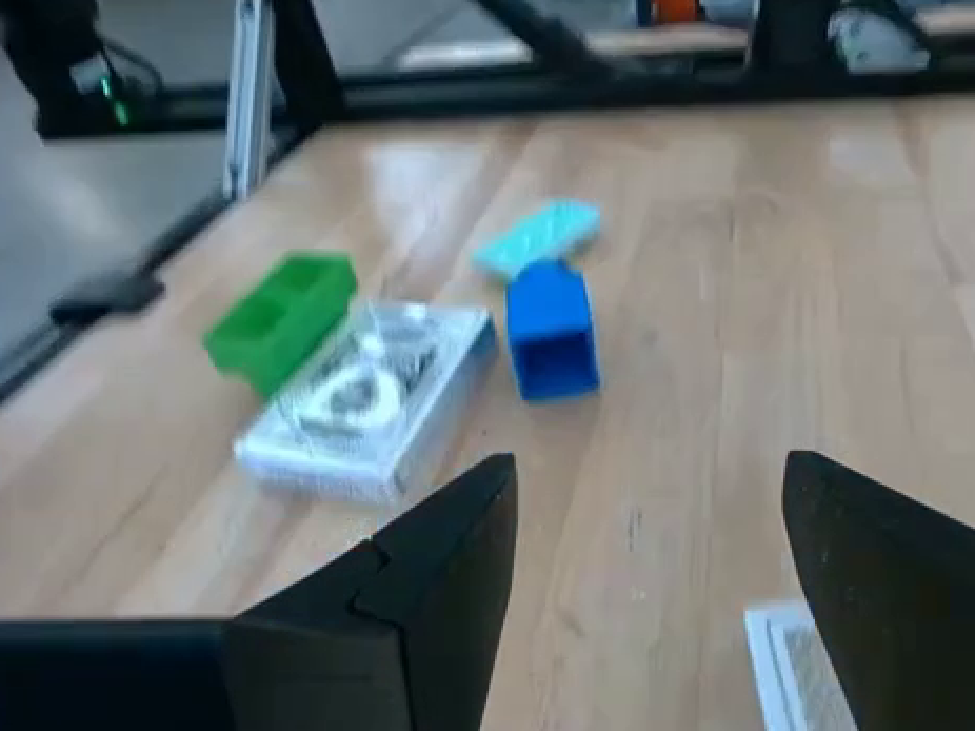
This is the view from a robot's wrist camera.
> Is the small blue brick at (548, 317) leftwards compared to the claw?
yes
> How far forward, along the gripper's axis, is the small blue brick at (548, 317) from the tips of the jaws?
5.9 inches
